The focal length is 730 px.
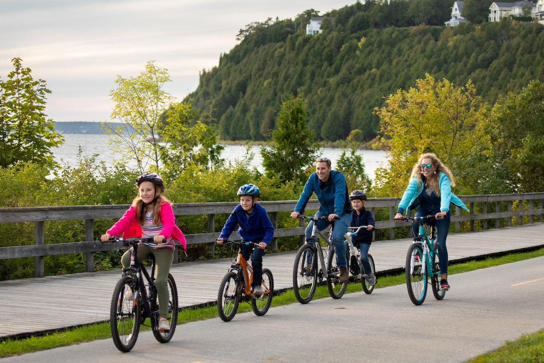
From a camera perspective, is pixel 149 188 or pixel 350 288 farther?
pixel 350 288

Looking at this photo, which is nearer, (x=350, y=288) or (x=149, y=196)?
(x=149, y=196)

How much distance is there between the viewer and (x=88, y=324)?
8.27m

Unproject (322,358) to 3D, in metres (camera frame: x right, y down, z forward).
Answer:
(0.47, 1.65, 6.79)

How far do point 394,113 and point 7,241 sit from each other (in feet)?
173

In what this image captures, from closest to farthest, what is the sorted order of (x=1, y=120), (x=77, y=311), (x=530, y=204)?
(x=77, y=311) → (x=1, y=120) → (x=530, y=204)

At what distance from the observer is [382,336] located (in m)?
7.84

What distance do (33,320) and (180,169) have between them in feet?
62.5

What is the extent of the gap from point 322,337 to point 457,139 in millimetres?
55937

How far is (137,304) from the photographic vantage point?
23.2 ft

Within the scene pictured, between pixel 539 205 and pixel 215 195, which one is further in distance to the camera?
pixel 539 205

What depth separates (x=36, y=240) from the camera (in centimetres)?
1156

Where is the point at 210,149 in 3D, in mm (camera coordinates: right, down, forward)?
(-2463, -1282, 29285)

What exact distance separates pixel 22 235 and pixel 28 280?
5.30ft

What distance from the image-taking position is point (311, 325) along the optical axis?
851 cm

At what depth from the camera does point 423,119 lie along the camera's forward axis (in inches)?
2351

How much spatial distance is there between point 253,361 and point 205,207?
304 inches

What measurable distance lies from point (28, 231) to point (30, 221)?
1.83 metres

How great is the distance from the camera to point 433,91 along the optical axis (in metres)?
62.5

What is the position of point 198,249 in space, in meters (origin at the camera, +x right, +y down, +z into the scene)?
(-1.56, 1.43, 15.40)

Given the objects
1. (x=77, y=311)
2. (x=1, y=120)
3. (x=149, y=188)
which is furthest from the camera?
(x=1, y=120)

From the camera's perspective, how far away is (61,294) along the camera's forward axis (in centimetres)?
1030

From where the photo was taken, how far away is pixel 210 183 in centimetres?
1751
